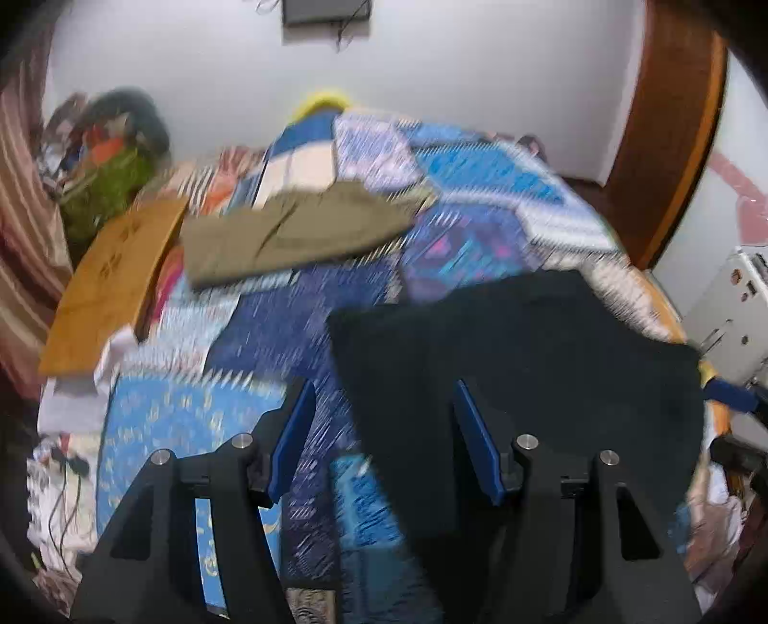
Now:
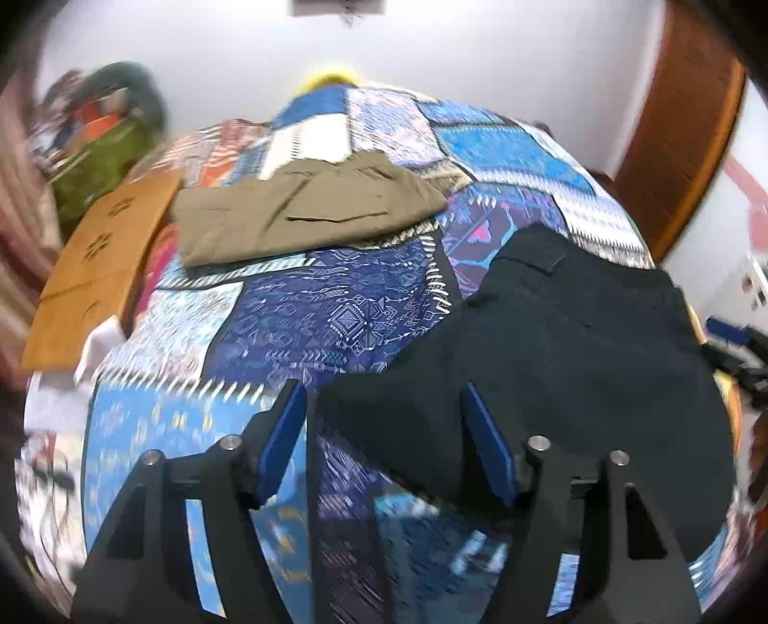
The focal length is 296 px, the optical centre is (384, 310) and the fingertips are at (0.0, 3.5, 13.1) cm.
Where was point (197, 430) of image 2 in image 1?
[199, 409]
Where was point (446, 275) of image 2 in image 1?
[405, 287]
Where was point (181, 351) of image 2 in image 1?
[189, 349]
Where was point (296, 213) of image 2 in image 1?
[285, 237]
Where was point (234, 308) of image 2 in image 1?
[232, 316]
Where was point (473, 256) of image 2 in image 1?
[428, 269]
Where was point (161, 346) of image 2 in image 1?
[172, 346]
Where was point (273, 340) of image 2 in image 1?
[261, 341]
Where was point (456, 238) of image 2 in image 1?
[414, 254]
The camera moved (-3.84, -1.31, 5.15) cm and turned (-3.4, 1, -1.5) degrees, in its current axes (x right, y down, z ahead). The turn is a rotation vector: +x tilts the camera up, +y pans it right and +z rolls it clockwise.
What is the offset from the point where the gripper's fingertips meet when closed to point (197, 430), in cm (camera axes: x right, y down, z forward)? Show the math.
In image 1: (199, 409)
Lens distortion: too large to triangulate
Depth by eye ≈ 15.9 cm
Right of the camera ≈ -12.8 cm
Down from the camera ≈ 8.2 cm
From the fingertips = (right, down, depth) - fingertips = (-12.8, 8.2, 15.9) - (0.0, 3.5, 13.1) = (-12.8, 4.7, 2.8) cm
If I closed now, would that point be between the fingertips? no
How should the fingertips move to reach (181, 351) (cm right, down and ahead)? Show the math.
In image 1: (189, 349)
Lens distortion: large, but it has little effect on this depth
With the camera's turn undone = (189, 349) rotated by (3.4, -1, 1.5) degrees = (182, 326)
Shift in y = 326 - 351 = -25 px
Pixels from centre = 326 - 310 = 16 px
Depth = (focal length × move down - pixels from centre × move ahead) / shift = (296 × (-1.31) - 16 × 5.15) / (-25) = (-387.76 - 82.4) / (-25) = -470.16 / (-25) = 18.8 cm
Right of the camera ≈ -15.7 cm
Down from the camera ≈ 3.2 cm
From the fingertips = (right, down, depth) - fingertips = (-15.7, 3.2, 18.8) - (0.0, 3.5, 13.1) = (-15.7, -0.3, 5.7) cm
If I closed now, would that point be between the fingertips? no
